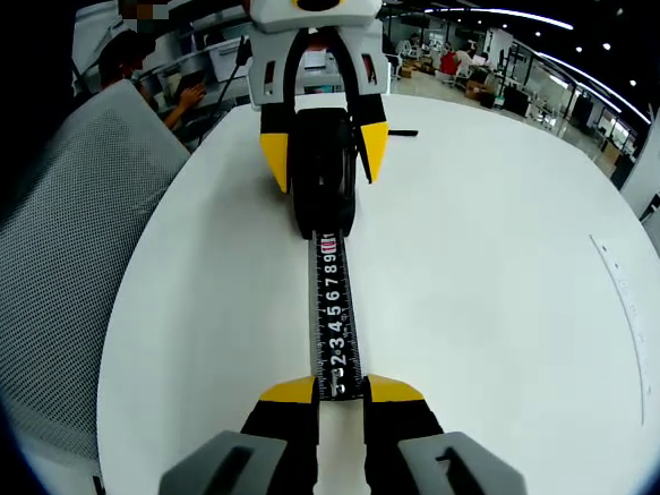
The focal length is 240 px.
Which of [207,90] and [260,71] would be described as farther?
[207,90]

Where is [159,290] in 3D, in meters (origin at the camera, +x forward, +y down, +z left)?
(0.160, 0.032, 0.143)

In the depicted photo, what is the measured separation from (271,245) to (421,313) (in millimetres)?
120

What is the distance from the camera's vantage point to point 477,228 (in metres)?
0.19

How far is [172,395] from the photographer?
108mm

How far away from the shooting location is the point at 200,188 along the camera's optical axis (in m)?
0.24

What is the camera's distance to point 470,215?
196mm

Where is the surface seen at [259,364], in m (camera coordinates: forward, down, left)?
(0.125, 0.068, 0.042)

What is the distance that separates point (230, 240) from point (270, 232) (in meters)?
0.04

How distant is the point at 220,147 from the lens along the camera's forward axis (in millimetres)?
307

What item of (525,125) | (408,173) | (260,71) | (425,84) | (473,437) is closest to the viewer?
(473,437)

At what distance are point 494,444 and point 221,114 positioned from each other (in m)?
1.66

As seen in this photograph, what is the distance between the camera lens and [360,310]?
0.14 meters

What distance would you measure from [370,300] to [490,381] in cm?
9.7

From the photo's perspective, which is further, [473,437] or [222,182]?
[222,182]

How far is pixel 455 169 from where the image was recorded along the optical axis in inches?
9.71

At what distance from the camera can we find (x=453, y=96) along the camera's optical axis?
288.6 centimetres

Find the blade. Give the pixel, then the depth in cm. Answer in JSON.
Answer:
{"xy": [334, 314], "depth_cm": 13.4}

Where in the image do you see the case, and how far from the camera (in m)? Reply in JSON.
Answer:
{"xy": [319, 172], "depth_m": 0.148}
